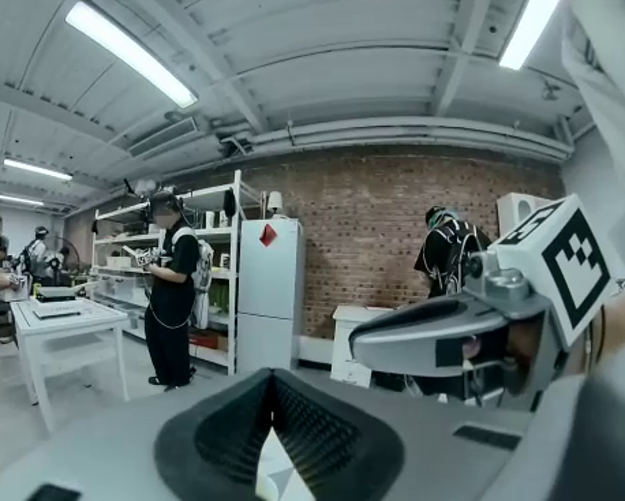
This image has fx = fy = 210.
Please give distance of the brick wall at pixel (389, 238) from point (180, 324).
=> ~6.8 ft.
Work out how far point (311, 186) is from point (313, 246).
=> ~2.2 ft.
